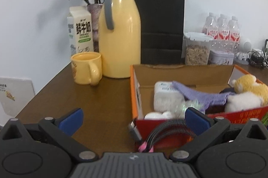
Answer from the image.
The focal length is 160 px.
the cereal jar located at (196, 51) or the white pack located at (165, 96) nearer camera	white pack
Distance (the black paper bag located at (161, 23), the cereal jar located at (196, 51)) (inches)	7.0
measured distance the milk carton located at (80, 32) to the white pack located at (165, 96) (inches)	15.1
less depth (the yellow jug located at (119, 33) vs the milk carton located at (80, 32))	yellow jug
the yellow mug located at (86, 67) vs the black paper bag located at (161, 23) nearer	yellow mug
